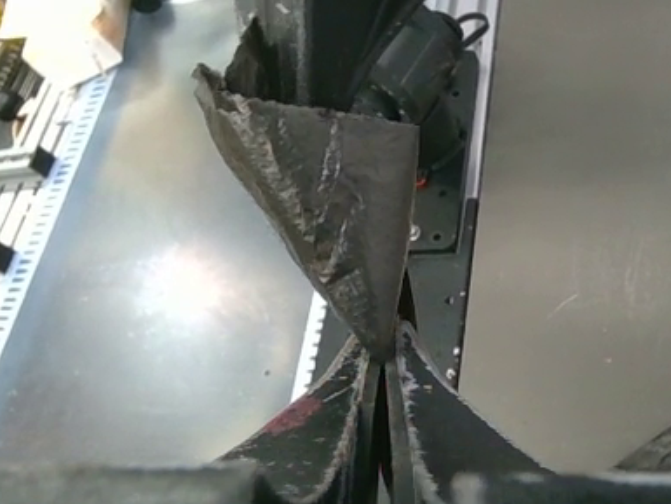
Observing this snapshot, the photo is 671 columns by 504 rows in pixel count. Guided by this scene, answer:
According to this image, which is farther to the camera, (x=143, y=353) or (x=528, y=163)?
(x=143, y=353)

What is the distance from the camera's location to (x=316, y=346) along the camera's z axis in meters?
0.54

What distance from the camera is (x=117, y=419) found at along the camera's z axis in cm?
59.9

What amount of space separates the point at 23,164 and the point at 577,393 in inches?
25.00

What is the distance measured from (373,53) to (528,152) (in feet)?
1.38

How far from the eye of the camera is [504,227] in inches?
20.32

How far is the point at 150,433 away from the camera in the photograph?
576 mm

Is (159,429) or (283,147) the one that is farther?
(159,429)

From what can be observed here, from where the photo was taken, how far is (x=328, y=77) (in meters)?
0.13

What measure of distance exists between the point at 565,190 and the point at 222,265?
305 millimetres

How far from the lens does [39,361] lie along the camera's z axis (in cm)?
67.2

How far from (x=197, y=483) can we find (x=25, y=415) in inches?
27.03

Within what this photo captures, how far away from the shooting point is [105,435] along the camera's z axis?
597 millimetres

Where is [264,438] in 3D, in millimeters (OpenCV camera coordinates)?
(-9, 23, 87)

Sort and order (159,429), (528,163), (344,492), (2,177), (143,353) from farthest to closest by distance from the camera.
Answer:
1. (2,177)
2. (143,353)
3. (159,429)
4. (528,163)
5. (344,492)

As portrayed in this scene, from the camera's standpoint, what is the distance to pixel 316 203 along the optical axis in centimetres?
10.8

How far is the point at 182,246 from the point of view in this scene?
65.9 centimetres

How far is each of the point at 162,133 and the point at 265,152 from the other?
676 mm

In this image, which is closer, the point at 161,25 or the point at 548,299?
the point at 548,299

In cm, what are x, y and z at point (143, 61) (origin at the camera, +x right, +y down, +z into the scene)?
(-22.5, -22.5, 82.6)

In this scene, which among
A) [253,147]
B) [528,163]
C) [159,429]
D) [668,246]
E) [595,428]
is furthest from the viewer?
[159,429]

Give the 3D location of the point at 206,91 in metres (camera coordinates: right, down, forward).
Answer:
(-0.020, -0.025, 0.109)

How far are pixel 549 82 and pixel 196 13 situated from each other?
0.46 m
